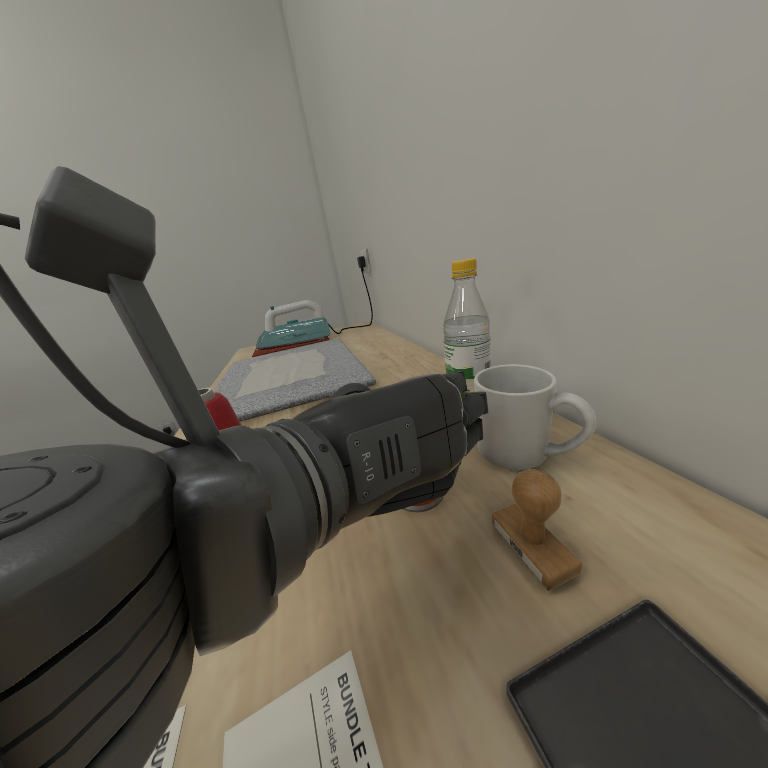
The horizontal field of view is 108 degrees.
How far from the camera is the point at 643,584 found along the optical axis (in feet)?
0.622

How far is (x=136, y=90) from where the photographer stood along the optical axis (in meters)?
1.260

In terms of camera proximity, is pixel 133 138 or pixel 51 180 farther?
pixel 133 138

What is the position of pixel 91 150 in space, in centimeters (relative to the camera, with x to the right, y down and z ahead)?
(-135.7, -108.3, 127.9)

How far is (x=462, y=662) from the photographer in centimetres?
16.8

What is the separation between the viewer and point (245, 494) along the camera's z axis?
0.261 feet

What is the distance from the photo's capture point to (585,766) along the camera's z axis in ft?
0.416

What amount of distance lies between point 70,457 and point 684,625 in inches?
12.22

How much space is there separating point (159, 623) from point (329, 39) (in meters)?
1.367

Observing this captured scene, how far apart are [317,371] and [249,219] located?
138.5 centimetres

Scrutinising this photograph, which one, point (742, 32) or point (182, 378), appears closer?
point (182, 378)

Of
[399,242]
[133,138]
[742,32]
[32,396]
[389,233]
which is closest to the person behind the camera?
[742,32]

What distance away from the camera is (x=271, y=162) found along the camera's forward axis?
1.493 meters

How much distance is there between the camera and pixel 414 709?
15.3cm

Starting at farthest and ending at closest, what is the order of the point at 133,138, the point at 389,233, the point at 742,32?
the point at 133,138 > the point at 389,233 > the point at 742,32

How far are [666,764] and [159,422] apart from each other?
88.57 inches

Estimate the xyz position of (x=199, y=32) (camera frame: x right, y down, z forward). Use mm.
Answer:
(-843, -1607, 1260)

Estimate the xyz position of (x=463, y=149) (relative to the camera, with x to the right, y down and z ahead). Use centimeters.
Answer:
(12.4, -36.5, 43.0)

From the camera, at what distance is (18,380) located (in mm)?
1471

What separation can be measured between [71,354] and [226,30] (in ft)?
5.865

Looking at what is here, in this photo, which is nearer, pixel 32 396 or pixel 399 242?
pixel 399 242

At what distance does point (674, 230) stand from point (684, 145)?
58 millimetres

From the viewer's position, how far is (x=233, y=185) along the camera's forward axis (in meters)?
1.476
